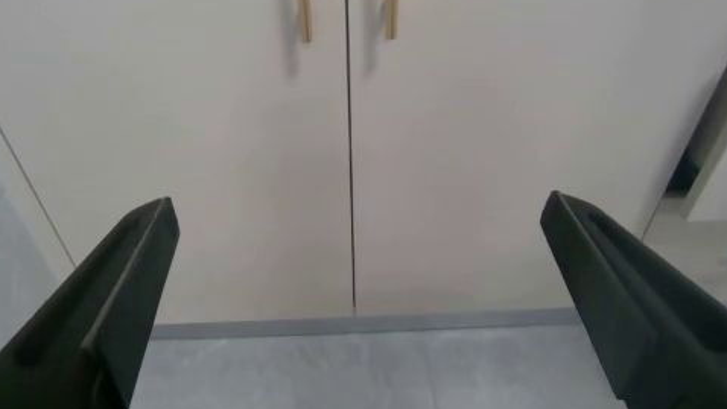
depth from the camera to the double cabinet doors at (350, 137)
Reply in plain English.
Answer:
I'd estimate 592 millimetres.
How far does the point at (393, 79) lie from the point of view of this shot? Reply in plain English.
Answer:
549 millimetres or so.
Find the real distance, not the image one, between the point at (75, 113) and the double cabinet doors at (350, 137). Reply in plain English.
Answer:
317 millimetres
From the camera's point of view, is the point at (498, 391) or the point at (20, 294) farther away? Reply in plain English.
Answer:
Probably the point at (498, 391).
